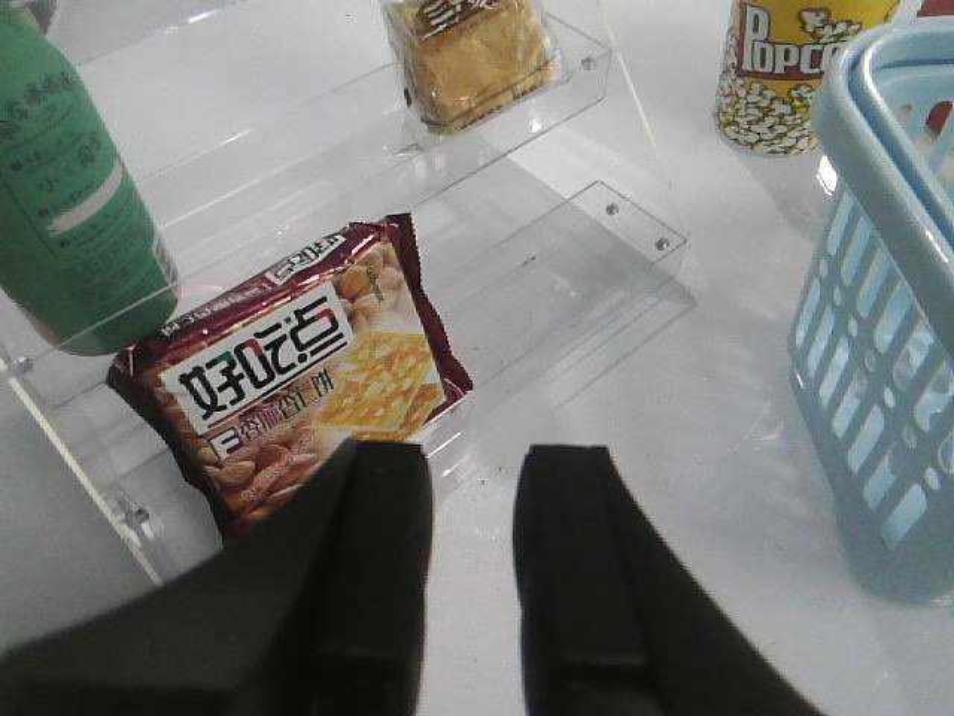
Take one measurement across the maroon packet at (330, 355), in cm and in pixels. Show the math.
Actual size ≈ 13.5 cm
Edge pixels: (169, 448), (427, 300)
Size in pixels = √((427 - 169)² + (448 - 300)²) = 297 px
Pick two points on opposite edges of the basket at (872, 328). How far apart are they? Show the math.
Actual size ≈ 25.7 cm
Edge pixels: (871, 30), (871, 588)
Size in pixels = 588 - 30 = 558 px
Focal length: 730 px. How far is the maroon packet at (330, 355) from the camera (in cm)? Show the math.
Distance from the camera = focal length · actual size / size in pixels = 730 · 13.5 / 297 = 33.2 cm
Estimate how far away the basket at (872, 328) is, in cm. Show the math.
Distance from the camera = focal length · actual size / size in pixels = 730 · 25.7 / 558 = 33.6 cm
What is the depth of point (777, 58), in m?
0.492
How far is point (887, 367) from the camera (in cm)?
31.2
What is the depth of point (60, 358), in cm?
31.2
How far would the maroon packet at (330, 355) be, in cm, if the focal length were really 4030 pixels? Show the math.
Distance from the camera = focal length · actual size / size in pixels = 4030 · 13.5 / 297 = 183.2 cm
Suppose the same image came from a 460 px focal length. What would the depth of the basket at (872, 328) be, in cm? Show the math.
Distance from the camera = focal length · actual size / size in pixels = 460 · 25.7 / 558 = 21.2 cm
